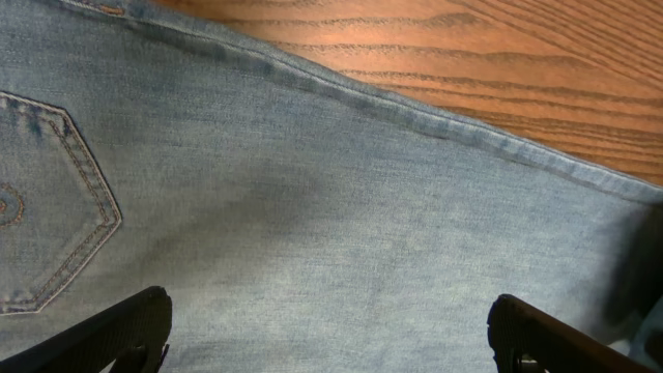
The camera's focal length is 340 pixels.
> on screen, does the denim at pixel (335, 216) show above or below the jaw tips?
Above
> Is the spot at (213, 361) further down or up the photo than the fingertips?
Down
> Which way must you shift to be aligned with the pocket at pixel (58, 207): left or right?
left
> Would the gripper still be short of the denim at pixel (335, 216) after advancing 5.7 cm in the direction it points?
Yep
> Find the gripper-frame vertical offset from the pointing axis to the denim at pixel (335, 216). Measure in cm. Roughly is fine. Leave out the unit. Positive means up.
-4
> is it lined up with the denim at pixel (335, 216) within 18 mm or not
Nope
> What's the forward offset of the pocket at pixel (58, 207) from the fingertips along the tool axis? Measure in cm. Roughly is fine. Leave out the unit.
9
